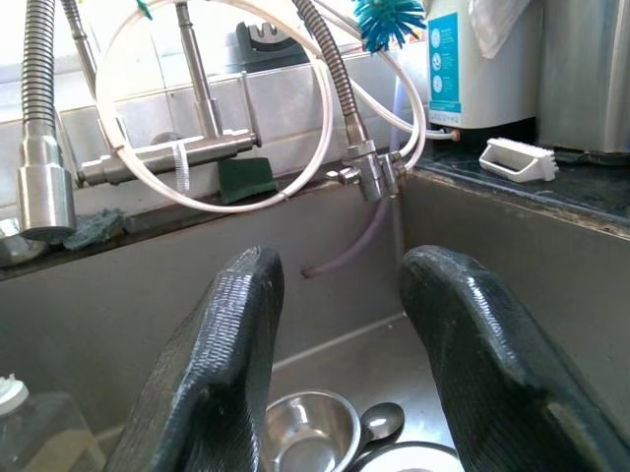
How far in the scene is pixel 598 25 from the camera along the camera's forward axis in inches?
12.43

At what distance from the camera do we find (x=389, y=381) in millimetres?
452

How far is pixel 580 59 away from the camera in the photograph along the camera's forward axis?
1.088ft

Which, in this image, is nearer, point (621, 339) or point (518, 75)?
point (621, 339)

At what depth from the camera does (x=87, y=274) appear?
0.383 metres

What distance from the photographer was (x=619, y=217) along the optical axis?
0.261 metres

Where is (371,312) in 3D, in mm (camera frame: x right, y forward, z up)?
(75, 534, -100)

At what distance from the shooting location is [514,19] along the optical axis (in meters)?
0.373

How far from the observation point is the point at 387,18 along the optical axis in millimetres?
326

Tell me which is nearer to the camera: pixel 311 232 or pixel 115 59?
pixel 115 59

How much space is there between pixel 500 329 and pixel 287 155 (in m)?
0.447

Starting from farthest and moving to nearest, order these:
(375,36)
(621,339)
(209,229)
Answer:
(209,229) → (375,36) → (621,339)

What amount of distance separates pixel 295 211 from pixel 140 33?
9.38 inches

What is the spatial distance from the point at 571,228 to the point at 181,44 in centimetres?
39.7

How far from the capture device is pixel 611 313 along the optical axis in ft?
0.880

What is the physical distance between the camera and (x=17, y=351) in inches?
14.94

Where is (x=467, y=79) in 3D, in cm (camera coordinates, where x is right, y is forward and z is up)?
(15.8, 40.5, 16.9)

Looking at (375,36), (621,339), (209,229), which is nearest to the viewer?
(621,339)

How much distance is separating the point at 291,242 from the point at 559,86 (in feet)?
1.020

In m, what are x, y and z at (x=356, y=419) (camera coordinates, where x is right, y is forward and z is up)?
(0.039, 0.376, -0.174)

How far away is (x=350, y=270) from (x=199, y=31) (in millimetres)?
338

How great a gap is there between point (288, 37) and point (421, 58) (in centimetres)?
16.7

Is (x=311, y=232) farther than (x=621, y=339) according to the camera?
Yes
